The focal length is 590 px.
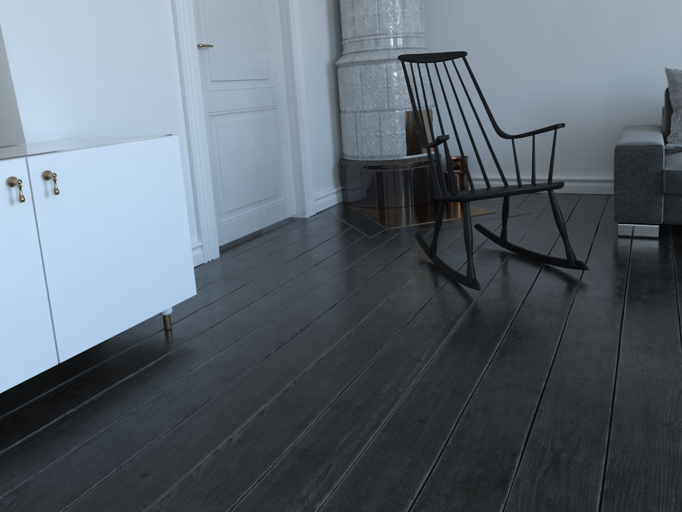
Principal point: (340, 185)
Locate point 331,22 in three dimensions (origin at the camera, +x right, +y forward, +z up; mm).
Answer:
(-71, 4304, 1200)

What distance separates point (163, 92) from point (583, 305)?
208cm

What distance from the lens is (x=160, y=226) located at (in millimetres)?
2076

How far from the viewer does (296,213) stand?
4.01 m

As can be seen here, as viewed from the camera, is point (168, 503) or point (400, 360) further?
point (400, 360)

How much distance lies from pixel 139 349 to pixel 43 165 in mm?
761

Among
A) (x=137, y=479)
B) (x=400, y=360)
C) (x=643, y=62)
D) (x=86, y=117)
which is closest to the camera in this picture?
(x=137, y=479)

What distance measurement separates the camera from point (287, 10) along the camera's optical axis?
3771mm

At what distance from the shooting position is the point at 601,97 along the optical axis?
3.99 meters

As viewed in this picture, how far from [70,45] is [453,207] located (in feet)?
8.44

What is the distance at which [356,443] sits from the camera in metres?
1.44

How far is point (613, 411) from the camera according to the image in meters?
1.50

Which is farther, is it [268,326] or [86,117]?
[86,117]

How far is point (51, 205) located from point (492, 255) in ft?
6.53

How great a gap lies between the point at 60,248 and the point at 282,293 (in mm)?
1042

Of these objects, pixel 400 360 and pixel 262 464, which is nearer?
pixel 262 464

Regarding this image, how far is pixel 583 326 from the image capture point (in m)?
2.01

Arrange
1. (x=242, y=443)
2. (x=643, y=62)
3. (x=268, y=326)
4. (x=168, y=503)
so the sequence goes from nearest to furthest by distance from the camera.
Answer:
1. (x=168, y=503)
2. (x=242, y=443)
3. (x=268, y=326)
4. (x=643, y=62)

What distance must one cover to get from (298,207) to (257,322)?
1.80 metres

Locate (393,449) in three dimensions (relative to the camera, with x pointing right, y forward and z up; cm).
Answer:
(13, 141, -63)

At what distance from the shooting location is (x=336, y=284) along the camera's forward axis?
2.61m

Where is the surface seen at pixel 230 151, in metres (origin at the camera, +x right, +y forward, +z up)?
(-0.64, 3.38, 0.20)

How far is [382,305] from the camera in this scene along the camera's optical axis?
91.6 inches
